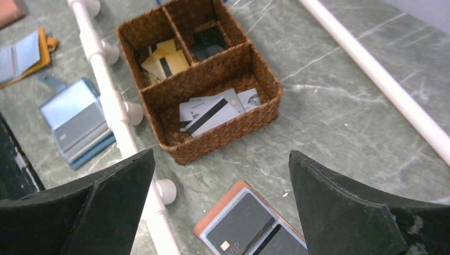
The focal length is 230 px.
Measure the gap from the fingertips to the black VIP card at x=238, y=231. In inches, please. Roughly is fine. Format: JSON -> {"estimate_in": 9}
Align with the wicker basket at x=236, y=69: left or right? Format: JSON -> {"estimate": "right"}
